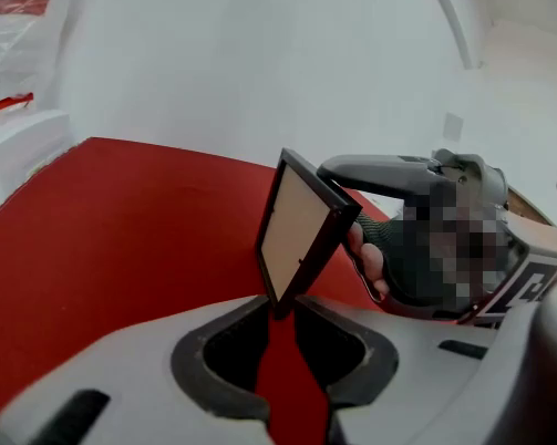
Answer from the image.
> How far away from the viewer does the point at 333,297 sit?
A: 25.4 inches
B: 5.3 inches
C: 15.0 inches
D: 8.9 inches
D
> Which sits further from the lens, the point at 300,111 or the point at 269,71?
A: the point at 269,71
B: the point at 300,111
B
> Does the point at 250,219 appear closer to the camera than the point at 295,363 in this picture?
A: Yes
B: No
B
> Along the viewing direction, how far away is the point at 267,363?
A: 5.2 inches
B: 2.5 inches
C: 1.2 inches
A
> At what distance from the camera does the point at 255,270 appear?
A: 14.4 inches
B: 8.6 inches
B
